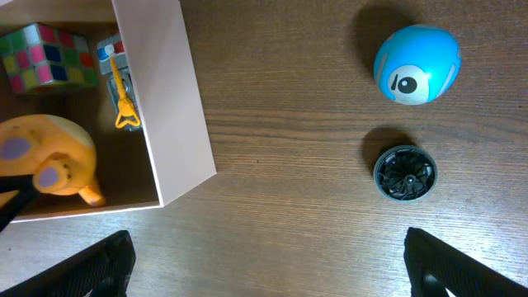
**fingers -> the cube at x=44, y=52: lateral, vertical, depth? (in metres)**
0.213 m to the left, then 0.048 m up, then 0.201 m forward

